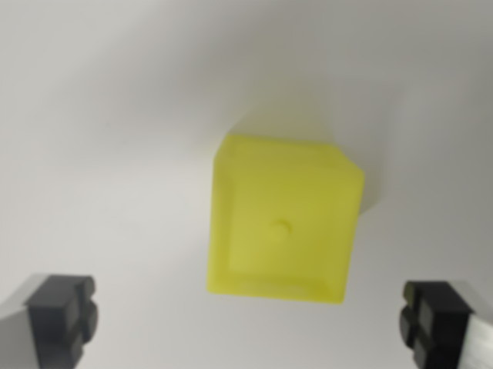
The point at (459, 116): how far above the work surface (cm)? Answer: 0.0 centimeters
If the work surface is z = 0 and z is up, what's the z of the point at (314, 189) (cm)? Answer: 5.2 centimeters
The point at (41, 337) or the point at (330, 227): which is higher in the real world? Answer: The point at (41, 337)
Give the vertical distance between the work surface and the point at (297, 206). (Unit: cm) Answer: 5.2 centimeters
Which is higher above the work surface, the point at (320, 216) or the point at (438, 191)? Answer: The point at (320, 216)
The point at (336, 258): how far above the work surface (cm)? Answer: 5.3 centimeters
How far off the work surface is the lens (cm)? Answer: 18.9 centimeters
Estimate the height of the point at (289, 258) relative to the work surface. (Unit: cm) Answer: 5.3 centimeters
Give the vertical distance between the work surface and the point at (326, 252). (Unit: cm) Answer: 5.2 centimeters
